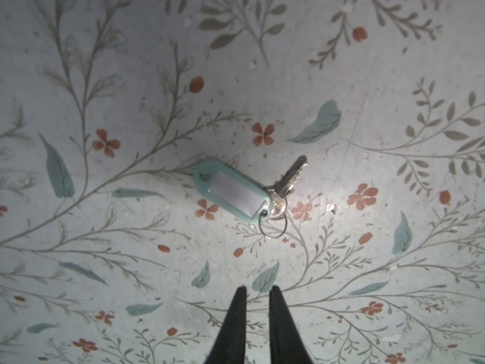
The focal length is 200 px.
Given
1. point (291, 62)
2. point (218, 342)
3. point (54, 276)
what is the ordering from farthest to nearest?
1. point (54, 276)
2. point (291, 62)
3. point (218, 342)

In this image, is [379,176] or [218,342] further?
[379,176]

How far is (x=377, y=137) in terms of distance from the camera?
0.333ft

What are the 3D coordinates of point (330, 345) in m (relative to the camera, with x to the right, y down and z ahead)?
(0.078, 0.135, 0.174)

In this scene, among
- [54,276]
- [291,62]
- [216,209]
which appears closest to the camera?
[291,62]

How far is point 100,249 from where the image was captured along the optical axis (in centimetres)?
14.4

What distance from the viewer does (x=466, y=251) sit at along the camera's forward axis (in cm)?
12.6

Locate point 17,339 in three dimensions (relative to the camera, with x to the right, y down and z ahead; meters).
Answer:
(-0.195, 0.128, 0.192)

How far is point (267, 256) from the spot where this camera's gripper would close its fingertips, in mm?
45

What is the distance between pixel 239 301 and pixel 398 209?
0.11 meters

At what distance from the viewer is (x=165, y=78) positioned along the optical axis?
0.324ft

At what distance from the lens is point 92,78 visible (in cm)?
10.1

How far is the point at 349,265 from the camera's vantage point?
0.447 ft

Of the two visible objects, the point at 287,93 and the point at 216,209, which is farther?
the point at 216,209

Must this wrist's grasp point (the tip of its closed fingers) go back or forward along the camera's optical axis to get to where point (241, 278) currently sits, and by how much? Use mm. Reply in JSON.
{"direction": "forward", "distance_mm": 53}

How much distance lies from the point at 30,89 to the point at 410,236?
22.4 centimetres

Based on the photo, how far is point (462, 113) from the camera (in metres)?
0.09

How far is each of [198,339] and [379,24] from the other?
23.4cm

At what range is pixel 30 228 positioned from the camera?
141 millimetres

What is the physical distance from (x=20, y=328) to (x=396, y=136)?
31.0cm

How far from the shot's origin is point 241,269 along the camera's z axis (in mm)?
144

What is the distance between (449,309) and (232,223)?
0.18 m

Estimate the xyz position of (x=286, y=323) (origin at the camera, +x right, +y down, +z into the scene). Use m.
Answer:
(0.016, 0.046, 0.070)

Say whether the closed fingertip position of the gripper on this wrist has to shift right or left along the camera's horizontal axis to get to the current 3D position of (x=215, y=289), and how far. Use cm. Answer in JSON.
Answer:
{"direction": "left", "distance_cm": 2.6}

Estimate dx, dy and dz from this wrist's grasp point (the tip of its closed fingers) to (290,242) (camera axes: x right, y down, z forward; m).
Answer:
(0.026, -0.014, 0.038)

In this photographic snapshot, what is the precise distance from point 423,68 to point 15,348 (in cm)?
35.9
